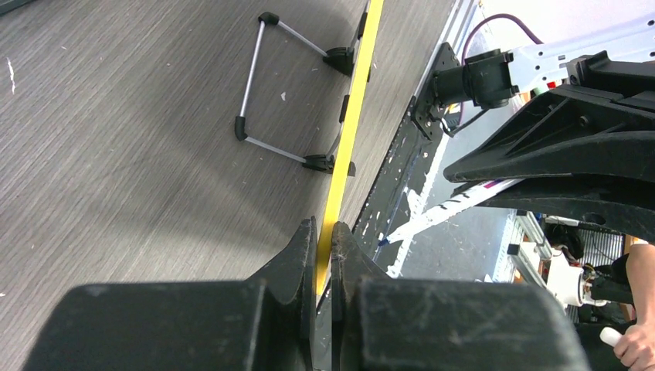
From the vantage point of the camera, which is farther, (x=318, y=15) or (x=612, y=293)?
(x=612, y=293)

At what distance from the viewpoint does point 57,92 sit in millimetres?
261

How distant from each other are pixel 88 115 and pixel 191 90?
0.302 feet

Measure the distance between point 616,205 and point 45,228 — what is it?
36.8 cm

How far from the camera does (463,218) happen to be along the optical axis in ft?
2.251

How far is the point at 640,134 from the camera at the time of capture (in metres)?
0.132

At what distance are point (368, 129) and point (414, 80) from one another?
0.154 metres

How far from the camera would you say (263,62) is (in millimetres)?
384

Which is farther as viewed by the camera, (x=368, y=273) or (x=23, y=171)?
(x=23, y=171)

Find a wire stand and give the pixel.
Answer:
(263,85)

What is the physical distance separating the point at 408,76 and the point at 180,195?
0.425 meters

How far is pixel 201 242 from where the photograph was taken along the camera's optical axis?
1.101 feet

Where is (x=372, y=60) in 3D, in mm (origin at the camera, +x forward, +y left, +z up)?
(509, -69, 194)

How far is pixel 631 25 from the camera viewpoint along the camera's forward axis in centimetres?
38.8

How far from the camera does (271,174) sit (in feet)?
1.278

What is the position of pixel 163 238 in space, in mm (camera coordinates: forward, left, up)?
(312, 154, -48)

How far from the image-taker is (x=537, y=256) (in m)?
0.962

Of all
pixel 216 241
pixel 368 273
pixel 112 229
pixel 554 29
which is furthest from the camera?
pixel 554 29
